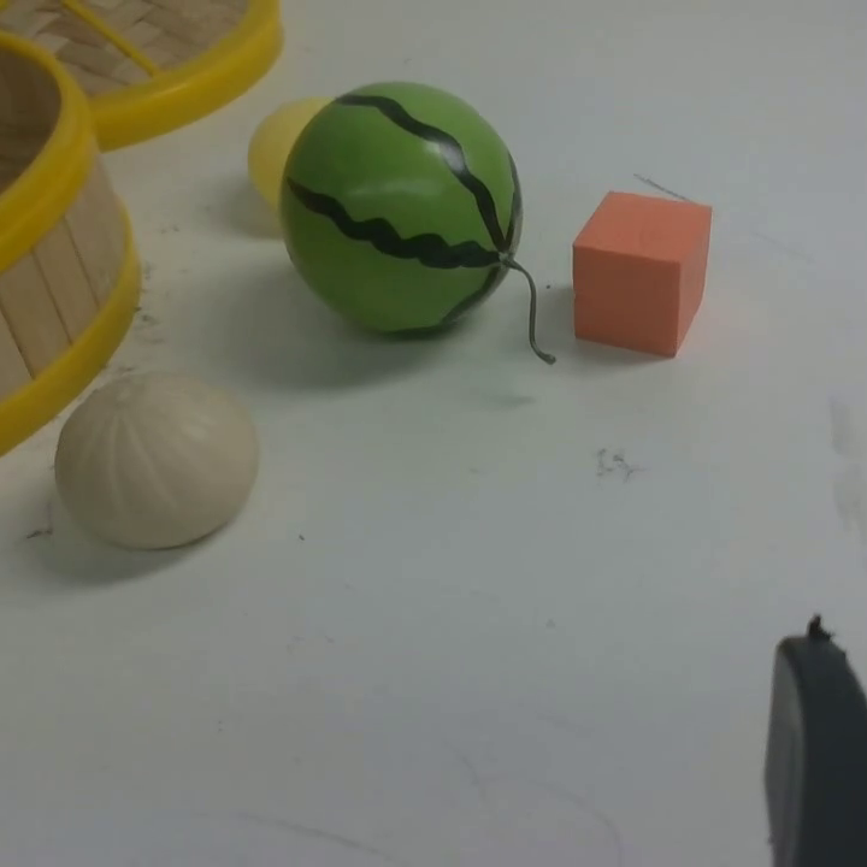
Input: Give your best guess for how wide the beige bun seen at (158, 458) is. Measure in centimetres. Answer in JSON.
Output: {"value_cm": 5.2}
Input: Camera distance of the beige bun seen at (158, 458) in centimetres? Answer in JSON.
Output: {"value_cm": 28.1}
